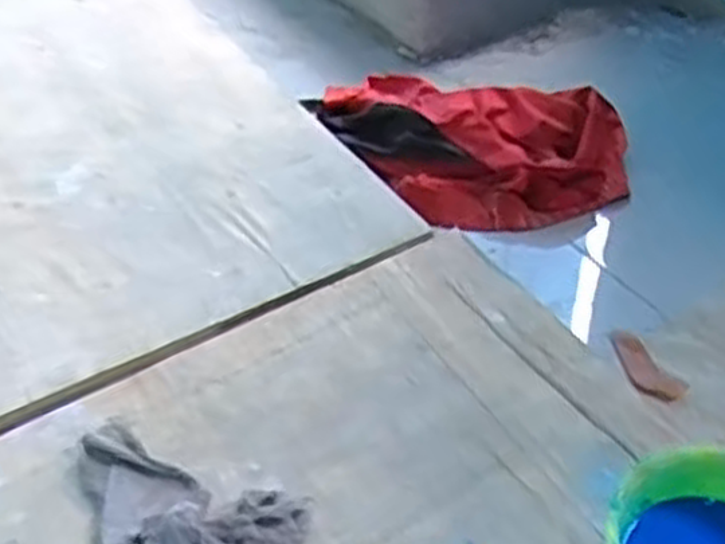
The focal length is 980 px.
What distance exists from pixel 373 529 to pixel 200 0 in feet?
3.03

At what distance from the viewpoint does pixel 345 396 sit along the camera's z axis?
804 millimetres

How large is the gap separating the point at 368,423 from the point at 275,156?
13.47 inches

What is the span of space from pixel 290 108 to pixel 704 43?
1.998 ft

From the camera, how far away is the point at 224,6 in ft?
4.59

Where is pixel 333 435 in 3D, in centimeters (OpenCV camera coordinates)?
(-2.3, 13.0, 77.7)

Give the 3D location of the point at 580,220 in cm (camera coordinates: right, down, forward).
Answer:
(24.8, -5.8, 110.1)

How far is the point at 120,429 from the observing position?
0.77 m

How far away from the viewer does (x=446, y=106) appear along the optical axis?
1.11 metres

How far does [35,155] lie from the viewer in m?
1.02

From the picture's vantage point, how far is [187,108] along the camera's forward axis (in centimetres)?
107.7

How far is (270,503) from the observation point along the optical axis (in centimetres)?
71.6

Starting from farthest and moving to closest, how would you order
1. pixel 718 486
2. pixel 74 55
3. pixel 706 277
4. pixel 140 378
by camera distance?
pixel 74 55 → pixel 706 277 → pixel 140 378 → pixel 718 486

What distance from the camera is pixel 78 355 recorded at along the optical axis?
83.0 centimetres

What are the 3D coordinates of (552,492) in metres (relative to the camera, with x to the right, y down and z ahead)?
(0.144, 0.167, 0.732)

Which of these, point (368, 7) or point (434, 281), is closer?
point (434, 281)

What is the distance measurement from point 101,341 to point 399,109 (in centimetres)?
43.7

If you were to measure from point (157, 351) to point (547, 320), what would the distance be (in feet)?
1.09

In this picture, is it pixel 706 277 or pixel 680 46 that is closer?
pixel 706 277

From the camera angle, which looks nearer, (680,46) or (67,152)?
(67,152)

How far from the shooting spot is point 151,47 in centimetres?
115.9

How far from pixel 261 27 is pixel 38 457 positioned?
2.566ft

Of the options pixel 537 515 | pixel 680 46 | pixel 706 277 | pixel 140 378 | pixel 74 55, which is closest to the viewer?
pixel 537 515
